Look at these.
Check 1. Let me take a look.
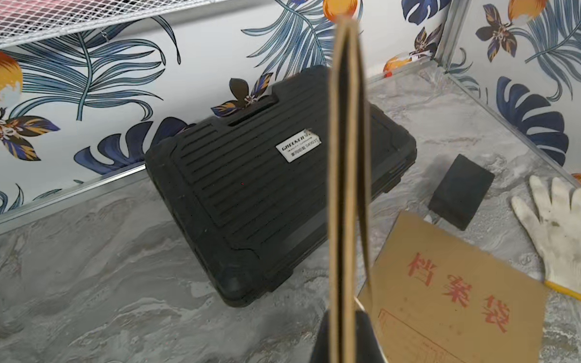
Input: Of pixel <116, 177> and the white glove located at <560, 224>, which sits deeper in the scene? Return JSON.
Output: {"value": "pixel <116, 177>"}
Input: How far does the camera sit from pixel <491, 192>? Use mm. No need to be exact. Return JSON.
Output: {"value_mm": 542}
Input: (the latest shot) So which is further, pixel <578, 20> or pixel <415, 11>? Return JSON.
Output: {"value": "pixel <415, 11>"}
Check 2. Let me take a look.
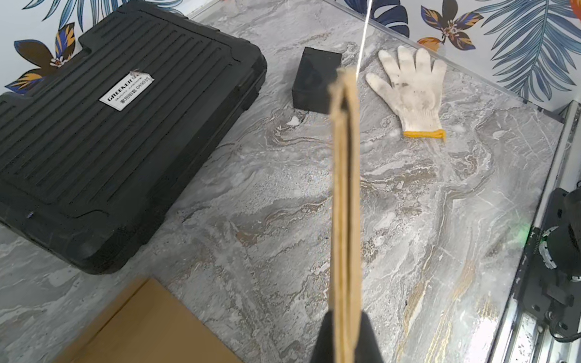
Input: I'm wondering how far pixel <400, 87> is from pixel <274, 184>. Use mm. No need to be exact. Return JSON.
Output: {"value_mm": 286}
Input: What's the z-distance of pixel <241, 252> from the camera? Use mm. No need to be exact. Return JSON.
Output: {"value_mm": 461}
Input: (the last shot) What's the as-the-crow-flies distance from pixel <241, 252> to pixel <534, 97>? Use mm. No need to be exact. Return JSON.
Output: {"value_mm": 624}
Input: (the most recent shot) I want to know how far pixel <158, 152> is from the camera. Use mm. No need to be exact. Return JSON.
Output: {"value_mm": 451}
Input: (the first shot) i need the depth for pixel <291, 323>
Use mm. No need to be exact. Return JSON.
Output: {"value_mm": 456}
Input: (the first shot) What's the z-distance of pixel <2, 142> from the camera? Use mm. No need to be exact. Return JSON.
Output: {"value_mm": 510}
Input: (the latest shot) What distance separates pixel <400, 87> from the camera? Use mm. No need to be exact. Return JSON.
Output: {"value_mm": 565}
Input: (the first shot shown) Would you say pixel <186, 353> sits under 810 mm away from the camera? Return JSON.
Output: {"value": true}
